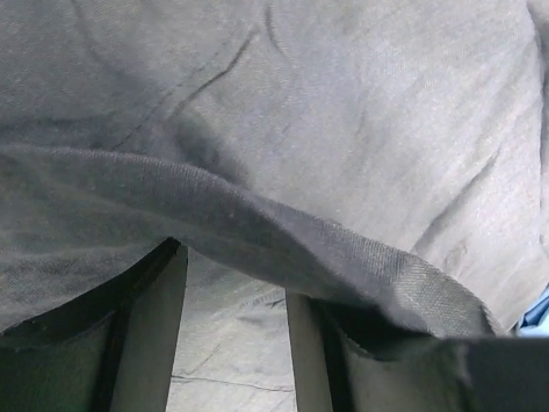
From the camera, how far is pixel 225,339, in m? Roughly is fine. 0.22 m
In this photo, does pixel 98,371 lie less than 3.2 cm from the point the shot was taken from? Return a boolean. False
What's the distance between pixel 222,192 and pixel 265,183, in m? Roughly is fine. 0.05 m
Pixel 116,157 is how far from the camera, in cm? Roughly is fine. 11 cm
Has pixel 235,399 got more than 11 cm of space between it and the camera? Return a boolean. True
